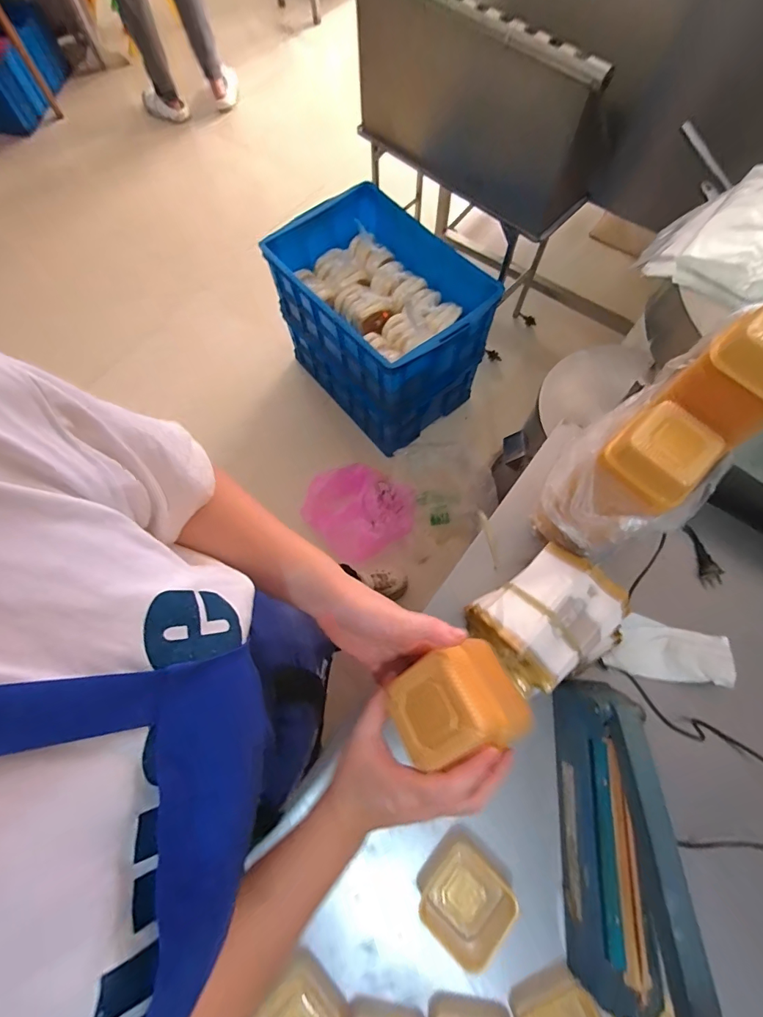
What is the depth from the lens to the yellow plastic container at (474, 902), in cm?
48.4
